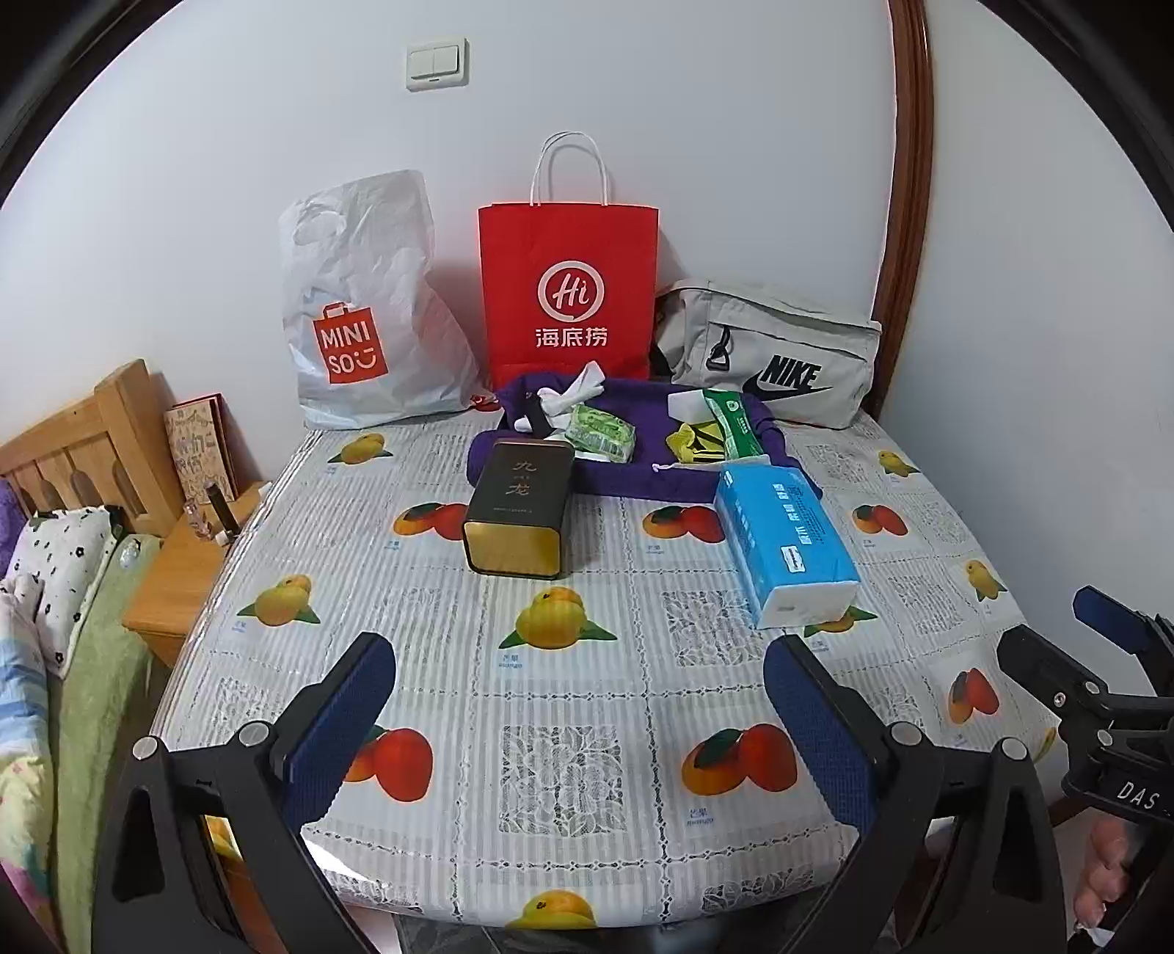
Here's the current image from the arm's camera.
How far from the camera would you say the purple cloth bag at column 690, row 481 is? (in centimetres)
44.8 cm.
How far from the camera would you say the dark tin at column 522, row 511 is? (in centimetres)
35.2 cm.
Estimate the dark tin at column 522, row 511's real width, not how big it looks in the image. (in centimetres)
7.8 cm.
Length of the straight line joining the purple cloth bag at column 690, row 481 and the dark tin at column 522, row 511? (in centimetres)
18.8 cm.
